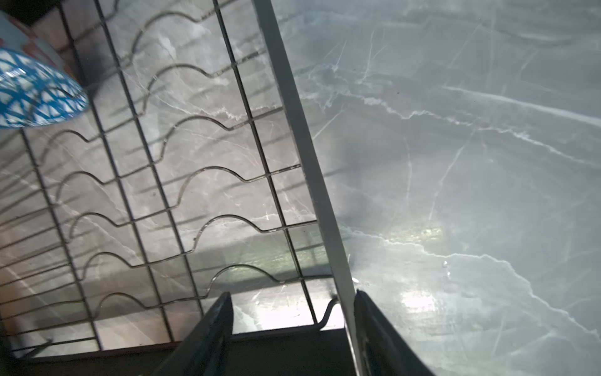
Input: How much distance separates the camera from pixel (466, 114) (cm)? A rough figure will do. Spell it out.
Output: Thirteen centimetres.
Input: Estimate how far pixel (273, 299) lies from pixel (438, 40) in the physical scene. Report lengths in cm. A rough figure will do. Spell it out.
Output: Twenty-one centimetres.
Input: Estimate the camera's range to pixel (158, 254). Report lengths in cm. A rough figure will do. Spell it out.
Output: Twenty centimetres.
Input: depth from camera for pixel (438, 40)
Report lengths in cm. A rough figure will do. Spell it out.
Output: Thirteen centimetres.
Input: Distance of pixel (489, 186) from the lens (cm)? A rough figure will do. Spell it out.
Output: Thirteen centimetres.
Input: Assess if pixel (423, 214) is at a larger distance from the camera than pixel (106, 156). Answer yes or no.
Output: No.
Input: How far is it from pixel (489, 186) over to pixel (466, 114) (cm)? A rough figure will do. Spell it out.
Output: Five centimetres.
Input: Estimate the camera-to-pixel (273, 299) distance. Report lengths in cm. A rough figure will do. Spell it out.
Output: Eighteen centimetres.
